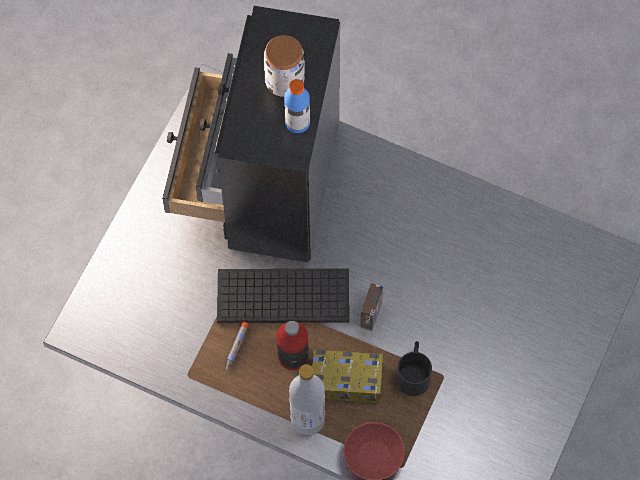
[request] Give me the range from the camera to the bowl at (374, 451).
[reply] approximately 4.26 meters
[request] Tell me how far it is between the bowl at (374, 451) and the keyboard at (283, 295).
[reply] approximately 0.42 meters
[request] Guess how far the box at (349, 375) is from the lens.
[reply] approximately 4.28 meters
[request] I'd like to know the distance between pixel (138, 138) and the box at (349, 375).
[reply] approximately 1.39 meters
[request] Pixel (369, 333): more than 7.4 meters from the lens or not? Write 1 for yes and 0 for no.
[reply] 0
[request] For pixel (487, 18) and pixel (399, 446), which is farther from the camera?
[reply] pixel (487, 18)
